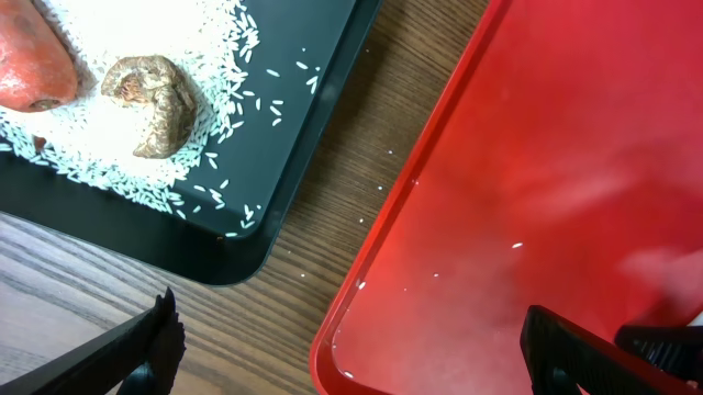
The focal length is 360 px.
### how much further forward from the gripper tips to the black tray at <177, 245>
~3.5 inches

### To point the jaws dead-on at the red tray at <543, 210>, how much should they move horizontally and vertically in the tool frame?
Right by 4.8 inches; down by 1.3 inches

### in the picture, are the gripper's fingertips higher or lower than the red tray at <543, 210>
Lower

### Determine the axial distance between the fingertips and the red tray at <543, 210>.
~5.0 inches

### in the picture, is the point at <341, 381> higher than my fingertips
No

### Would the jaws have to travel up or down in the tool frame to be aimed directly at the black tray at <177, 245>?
Down

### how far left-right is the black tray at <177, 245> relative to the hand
Left by 3.7 inches

